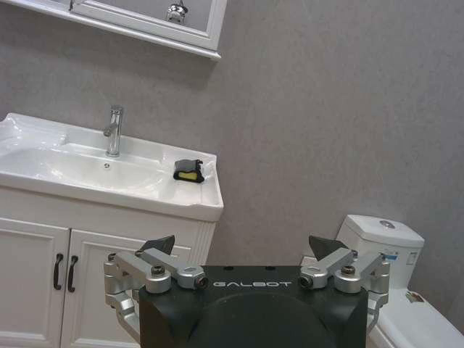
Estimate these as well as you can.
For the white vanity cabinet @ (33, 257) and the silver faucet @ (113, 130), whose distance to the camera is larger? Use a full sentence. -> Given the white vanity cabinet @ (33, 257) and the silver faucet @ (113, 130), the farther one from the lens is the silver faucet.
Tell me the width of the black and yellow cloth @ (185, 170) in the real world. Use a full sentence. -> To fit around the black and yellow cloth @ (185, 170), the fingers should spread 85 mm.
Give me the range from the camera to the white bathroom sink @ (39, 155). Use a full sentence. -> Relative to the camera, the white bathroom sink @ (39, 155) sits at a depth of 918 mm.
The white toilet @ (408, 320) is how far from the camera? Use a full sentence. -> In camera coordinates, the white toilet @ (408, 320) has a depth of 1112 mm.
